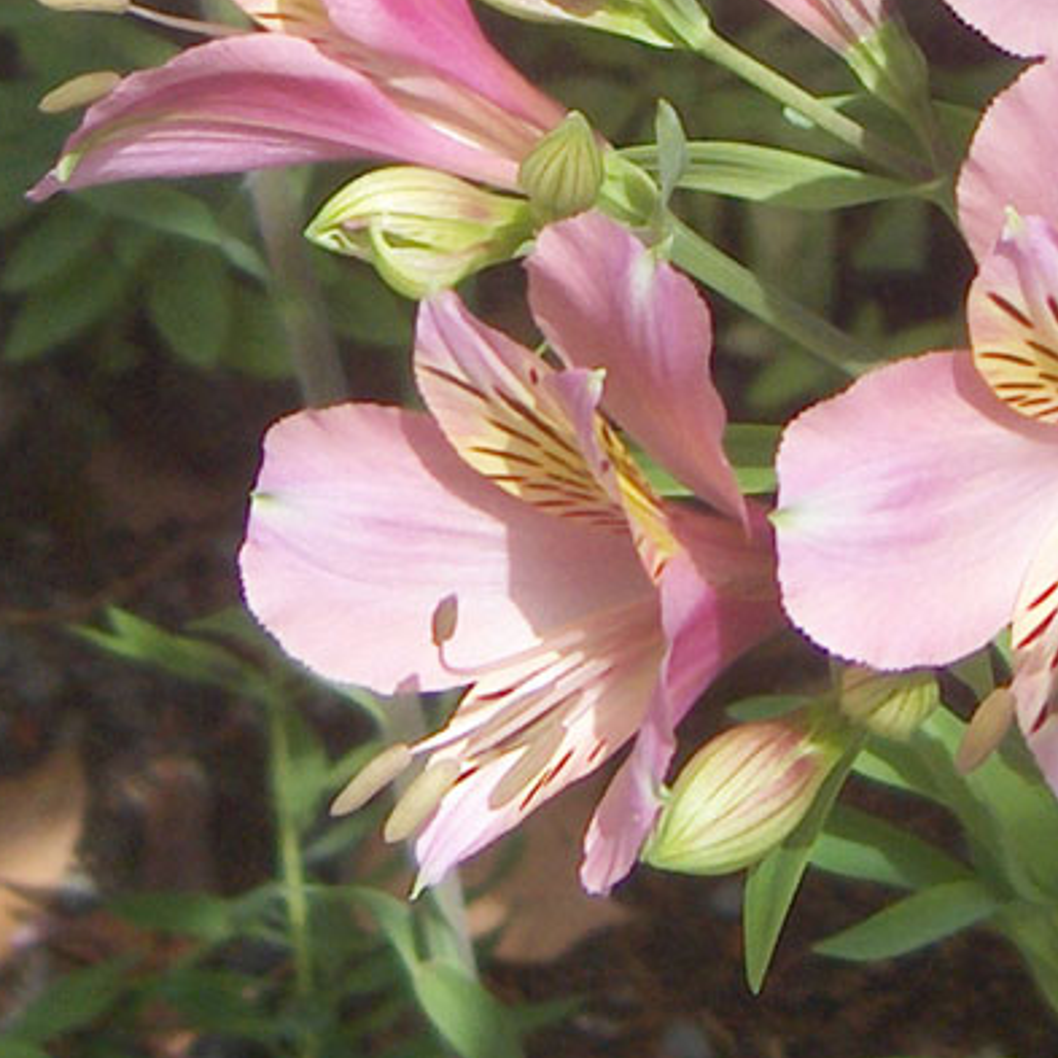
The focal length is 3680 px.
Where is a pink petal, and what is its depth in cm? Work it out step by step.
Pixel: (251, 119)
Edge pixels: (84, 119), (510, 168)
Size in pixels = √((510 - 84)² + (168 - 119)²) = 429 px
Real size ≈ 3.1 cm
Depth = focal length · real size / size in pixels = 3680 · 3.1 / 429 = 26.6 cm
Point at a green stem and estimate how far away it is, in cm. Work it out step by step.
Pixel: (803, 103)
Edge pixels: (701, 36), (919, 179)
Size in pixels = √((919 - 701)² + (179 - 36)²) = 261 px
Real size ≈ 1.9 cm
Depth = focal length · real size / size in pixels = 3680 · 1.9 / 261 = 26.8 cm
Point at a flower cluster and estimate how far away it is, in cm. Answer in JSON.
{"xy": [1056, 179], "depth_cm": 24.7}
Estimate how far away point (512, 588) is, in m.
0.279
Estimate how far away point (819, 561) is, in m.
0.249
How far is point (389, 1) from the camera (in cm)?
26.5
